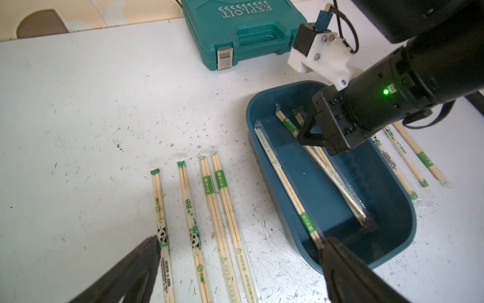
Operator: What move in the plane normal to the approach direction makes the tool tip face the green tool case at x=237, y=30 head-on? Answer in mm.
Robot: left by 8; up by 136
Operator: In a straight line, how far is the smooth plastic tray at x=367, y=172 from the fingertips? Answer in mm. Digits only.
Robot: 248
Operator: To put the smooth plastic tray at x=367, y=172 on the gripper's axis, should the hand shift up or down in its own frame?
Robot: down
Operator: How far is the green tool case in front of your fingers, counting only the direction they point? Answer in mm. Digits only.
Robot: 343
